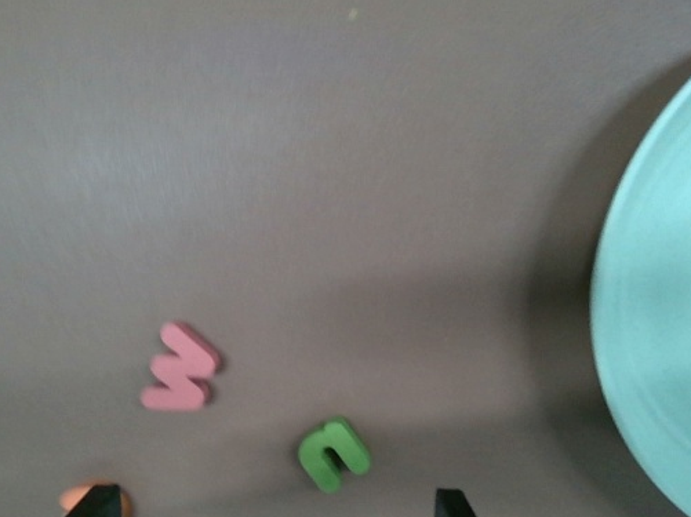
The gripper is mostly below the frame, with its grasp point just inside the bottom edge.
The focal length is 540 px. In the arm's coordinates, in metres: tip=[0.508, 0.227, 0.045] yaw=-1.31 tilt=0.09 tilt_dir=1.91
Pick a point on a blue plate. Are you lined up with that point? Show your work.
Blue plate: pixel (675, 272)
Where the gripper would land: (300, 444)
Offset right in the image ≈ 0.137 m
Offset up in the image ≈ 0.067 m
Image right, in the arm's axes = (cos(yaw), sin(yaw)) = (cos(-1.31), sin(-1.31)) = (0.258, -0.966)
Image up, in the arm's axes = (-sin(yaw), cos(yaw)) = (0.966, 0.258)
Move = offset right × image right + offset up × image up = 0.137 × (0.258, -0.966) + 0.067 × (0.966, 0.258) = (0.100, -0.115) m
New position = tip + move = (0.508, 0.227) + (0.100, -0.115) = (0.608, 0.112) m
Length of the move = √(0.100² + (-0.115)²) = 0.152 m
Lined up (within 0.02 m)? 0.152 ≥ 0.02, so no
